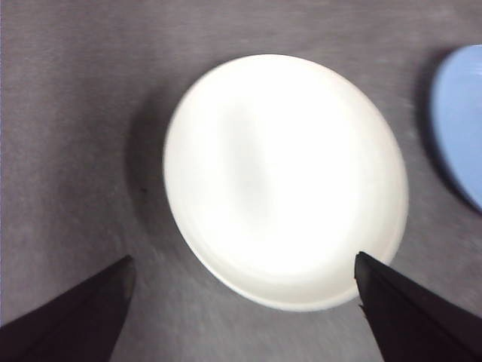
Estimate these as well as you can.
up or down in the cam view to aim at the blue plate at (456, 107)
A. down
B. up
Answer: B
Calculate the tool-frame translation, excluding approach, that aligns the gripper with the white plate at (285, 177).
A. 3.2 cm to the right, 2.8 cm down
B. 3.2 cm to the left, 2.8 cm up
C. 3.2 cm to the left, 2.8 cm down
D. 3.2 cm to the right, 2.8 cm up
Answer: A
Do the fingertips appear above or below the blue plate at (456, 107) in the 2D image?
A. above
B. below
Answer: B
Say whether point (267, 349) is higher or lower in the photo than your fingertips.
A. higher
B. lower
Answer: B
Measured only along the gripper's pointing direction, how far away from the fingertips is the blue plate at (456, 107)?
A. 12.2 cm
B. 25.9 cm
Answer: B
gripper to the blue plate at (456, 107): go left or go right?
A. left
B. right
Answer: B
